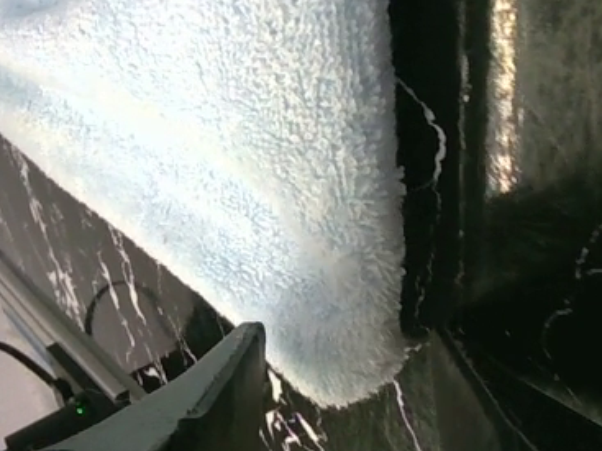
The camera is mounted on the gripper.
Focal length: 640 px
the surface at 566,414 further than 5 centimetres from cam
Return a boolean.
true

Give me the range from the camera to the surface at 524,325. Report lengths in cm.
about 12.7 centimetres

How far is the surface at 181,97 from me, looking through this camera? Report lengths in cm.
about 16.5 centimetres

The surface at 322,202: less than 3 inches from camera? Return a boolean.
false

